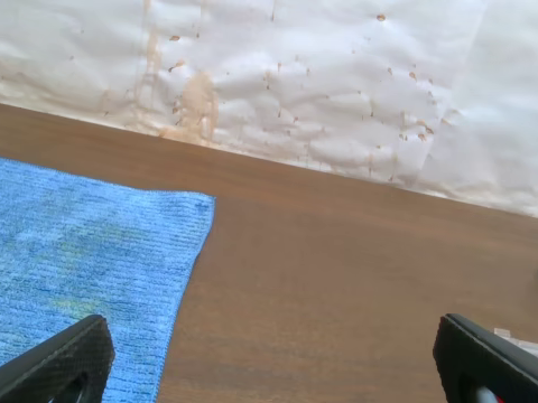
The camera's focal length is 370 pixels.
Query: Quick check: fingertips to the cloth at <49, 246>, along the approach axis, how far in cm?
Result: I'd say 19.7 centimetres.
Query: Does the end effector have to travel left to line up with the cloth at <49, 246>?
Result: Yes.
